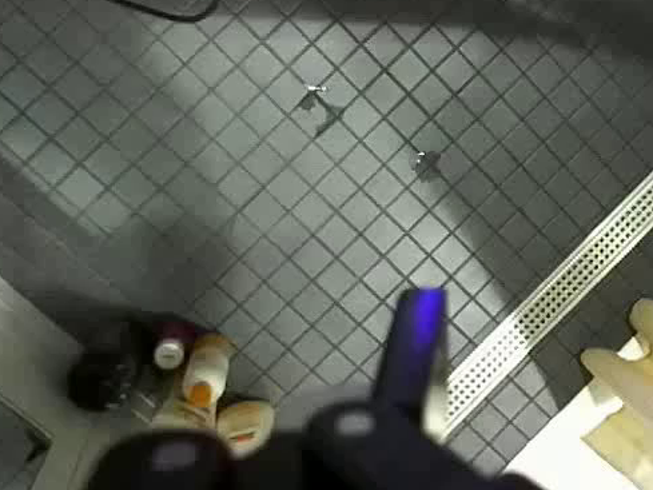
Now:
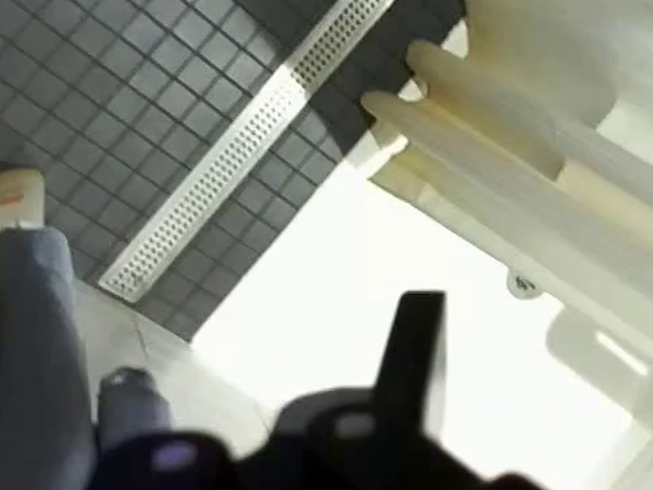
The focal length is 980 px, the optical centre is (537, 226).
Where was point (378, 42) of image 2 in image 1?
[603, 298]
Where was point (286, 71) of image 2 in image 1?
[511, 322]
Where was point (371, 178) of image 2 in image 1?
[584, 437]
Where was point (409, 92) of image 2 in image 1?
[629, 351]
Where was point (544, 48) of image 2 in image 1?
out of view
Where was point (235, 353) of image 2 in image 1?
out of view
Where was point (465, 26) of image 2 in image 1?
out of view
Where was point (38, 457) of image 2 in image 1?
out of view
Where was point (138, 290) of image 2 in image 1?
out of view
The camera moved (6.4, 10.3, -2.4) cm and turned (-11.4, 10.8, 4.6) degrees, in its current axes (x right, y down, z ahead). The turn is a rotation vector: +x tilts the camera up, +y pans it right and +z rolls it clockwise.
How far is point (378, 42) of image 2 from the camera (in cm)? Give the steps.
Match in image 1: (603, 298)
Lens distortion: small
With the camera's turn undone = (603, 298) rotated by (11.4, -10.8, -4.6) degrees = (415, 104)
Disparity in y = 104 − 42 = 62 px
Pixels from centre = 104 − 226 = -122 px
Depth = (focal length × move down − pixels from centre × move ahead) ÷ disparity = (980 × 10.3 − (-122) × (-2.4)) ÷ 62 = (10094 − 292.8) ÷ 62 = 9801.2 ÷ 62 = 158.1 cm
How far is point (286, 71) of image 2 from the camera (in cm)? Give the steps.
Match in image 1: (511, 322)
Lens distortion: small
With the camera's turn undone = (511, 322) rotated by (11.4, -10.8, -4.6) degrees = (323, 135)
Disparity in y = 135 − 71 = 64 px
Pixels from centre = 135 − 226 = -91 px
Depth = (focal length × move down − pixels from centre × move ahead) ÷ disparity = (980 × 10.3 − (-91) × (-2.4)) ÷ 64 = (10094 − 218.4) ÷ 64 = 9875.6 ÷ 64 = 154.3 cm
